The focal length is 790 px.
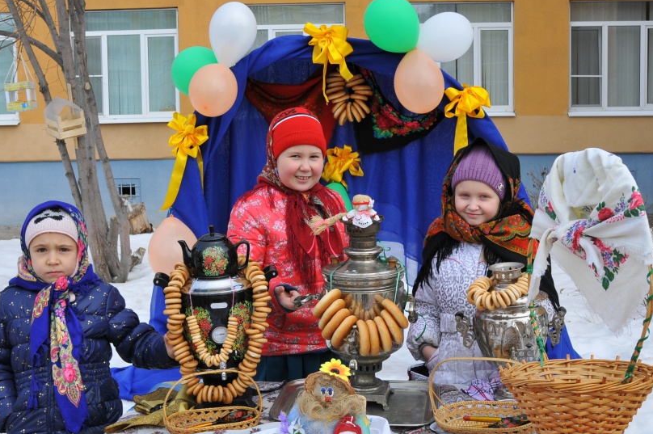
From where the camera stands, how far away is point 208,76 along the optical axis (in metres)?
3.04

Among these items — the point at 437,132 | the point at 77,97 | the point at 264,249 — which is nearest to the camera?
the point at 264,249

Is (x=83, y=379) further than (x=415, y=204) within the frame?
No

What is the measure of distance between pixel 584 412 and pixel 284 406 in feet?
3.06

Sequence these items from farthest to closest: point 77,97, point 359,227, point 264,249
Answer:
point 77,97 → point 264,249 → point 359,227

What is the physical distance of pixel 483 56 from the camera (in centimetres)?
977

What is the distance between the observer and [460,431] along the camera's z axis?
6.84ft

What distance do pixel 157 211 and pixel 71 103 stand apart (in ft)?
17.6

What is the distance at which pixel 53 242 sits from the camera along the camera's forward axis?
228 cm

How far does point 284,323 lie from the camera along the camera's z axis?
2856 millimetres

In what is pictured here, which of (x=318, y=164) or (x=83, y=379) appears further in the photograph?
(x=318, y=164)

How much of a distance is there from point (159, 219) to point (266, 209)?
7077mm

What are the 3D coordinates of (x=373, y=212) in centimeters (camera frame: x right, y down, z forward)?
(13, -1, 224)

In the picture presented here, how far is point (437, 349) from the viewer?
2.57 meters

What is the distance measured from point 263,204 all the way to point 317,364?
2.11ft

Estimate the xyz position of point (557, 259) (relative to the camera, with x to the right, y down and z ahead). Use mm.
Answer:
(547, 100, 1888)

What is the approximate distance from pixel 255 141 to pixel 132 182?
267 inches

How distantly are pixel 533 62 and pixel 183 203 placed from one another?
7188mm

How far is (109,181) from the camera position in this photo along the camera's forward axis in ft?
21.9

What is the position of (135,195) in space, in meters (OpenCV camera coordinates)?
(-2.41, -0.26, 9.90)

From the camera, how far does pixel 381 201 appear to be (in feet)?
11.5

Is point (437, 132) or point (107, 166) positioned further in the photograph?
point (107, 166)

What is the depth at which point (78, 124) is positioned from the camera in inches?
182
